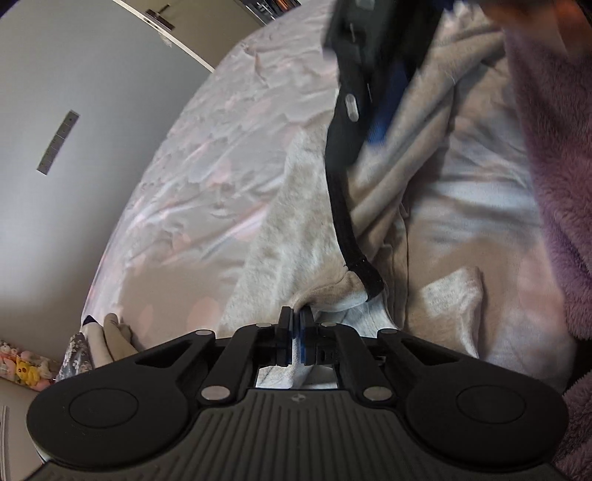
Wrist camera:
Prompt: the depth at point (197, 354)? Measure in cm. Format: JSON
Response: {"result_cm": 7.6}

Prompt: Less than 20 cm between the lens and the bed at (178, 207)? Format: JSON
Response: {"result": false}

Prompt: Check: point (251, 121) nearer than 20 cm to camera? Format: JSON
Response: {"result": false}

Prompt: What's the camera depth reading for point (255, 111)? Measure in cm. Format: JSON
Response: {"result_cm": 46.1}

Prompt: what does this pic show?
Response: A black gripper is holding a piece of light beige clothing with a dark strip on it, over a bed with pale spotted bedding.

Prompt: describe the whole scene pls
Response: A black two-jaw gripper pinches a beige garment with dark trim above a bed covered in pale, polka-dotted bedding. A blurry hand and dark object come in at the top right, with fuzzy purple fabric down the right side. On the left there's a plain grey wall or floor area, some bunched fabric, and a few colorful plush toys.

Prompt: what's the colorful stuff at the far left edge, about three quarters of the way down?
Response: It looks like a small pile of plush toys, one of them yellow.

